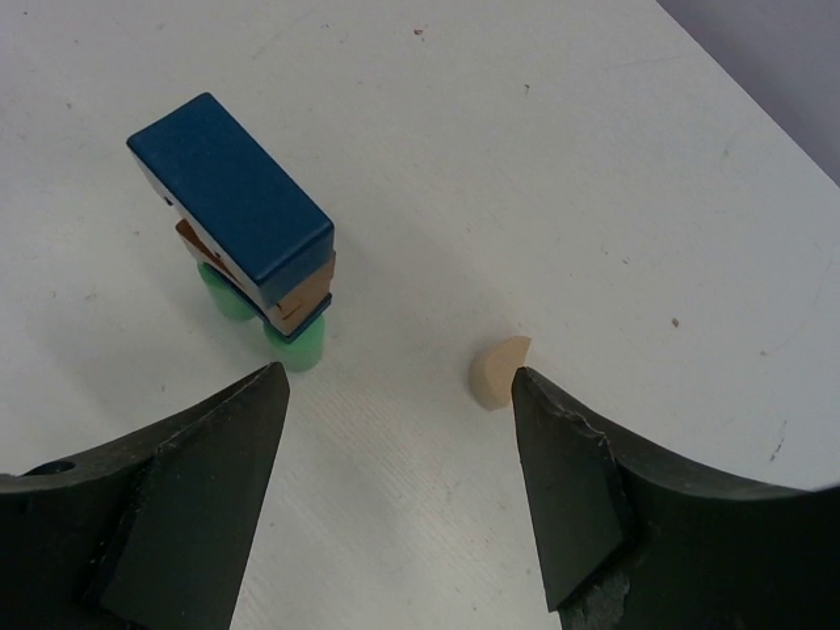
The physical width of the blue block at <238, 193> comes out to 1 inch.
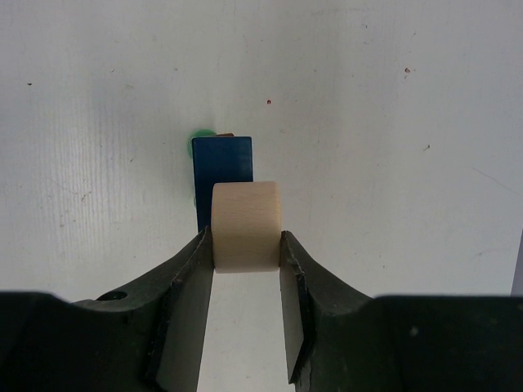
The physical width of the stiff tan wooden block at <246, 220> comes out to 1 inch.
